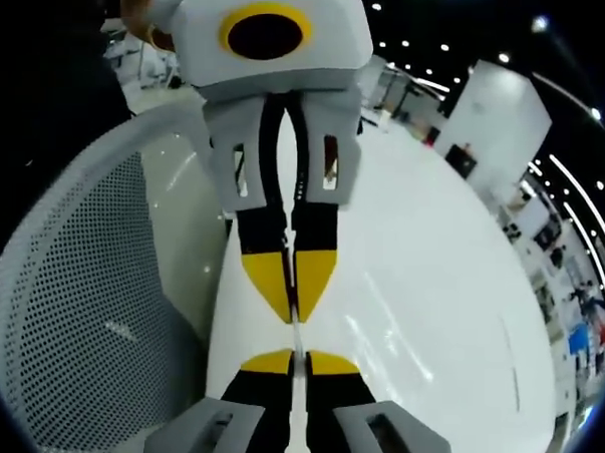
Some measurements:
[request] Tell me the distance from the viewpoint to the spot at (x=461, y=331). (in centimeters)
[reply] The spot at (x=461, y=331) sits about 24 cm away.
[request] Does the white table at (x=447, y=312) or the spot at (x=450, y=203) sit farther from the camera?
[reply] The spot at (x=450, y=203) lies farther out.
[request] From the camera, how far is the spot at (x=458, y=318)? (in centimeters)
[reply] The camera is 26 cm from the spot at (x=458, y=318).
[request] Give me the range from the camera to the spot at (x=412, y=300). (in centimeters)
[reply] 26 cm from the camera.
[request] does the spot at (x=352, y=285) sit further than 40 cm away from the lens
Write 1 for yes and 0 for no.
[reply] 0
